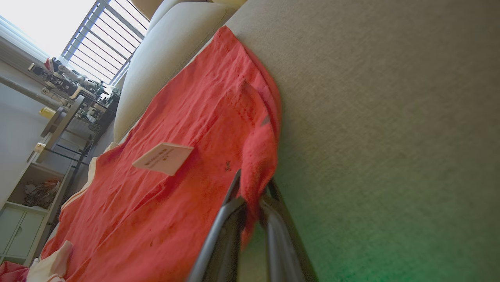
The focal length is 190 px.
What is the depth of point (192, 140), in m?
0.14
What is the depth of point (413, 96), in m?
0.09
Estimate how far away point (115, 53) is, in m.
2.78
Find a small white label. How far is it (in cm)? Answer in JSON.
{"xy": [163, 158], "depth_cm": 13.5}
